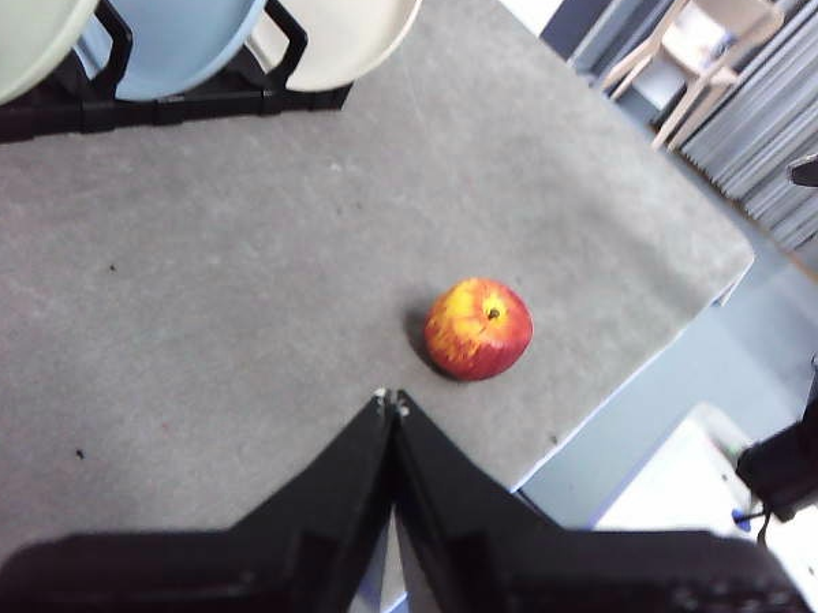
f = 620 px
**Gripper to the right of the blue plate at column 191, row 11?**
yep

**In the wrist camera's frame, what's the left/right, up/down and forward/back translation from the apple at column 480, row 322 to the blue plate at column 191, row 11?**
left by 19.8cm, then up by 21.5cm, then forward by 0.9cm

